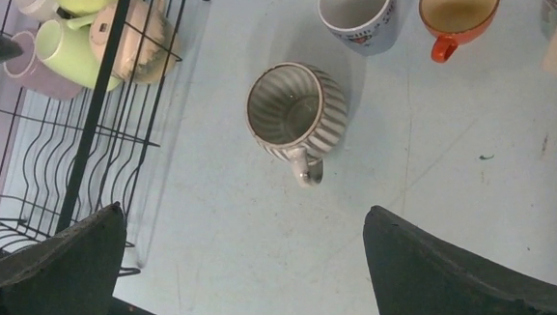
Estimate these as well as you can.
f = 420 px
What depth does the camera see the ribbed cup at (296, 110) at?

around 0.482m

delta depth the surface at (455, 231) vs the surface at (381, 292)?

around 0.268m

If you stretched a string from the ribbed cup at (296, 110) straight to the surface at (381, 292), how long would it be?

around 0.365m

I want the one farther from the camera, the surface at (179, 148) or the surface at (517, 164).

the surface at (179, 148)

The surface at (550, 188) and the surface at (11, 130): which one is nearer to the camera?

the surface at (550, 188)

What's the z-distance of the surface at (114, 98) from the camera?

around 0.621m

What is the true 3D distance from the surface at (11, 130) to the surface at (517, 164)?

around 0.737m

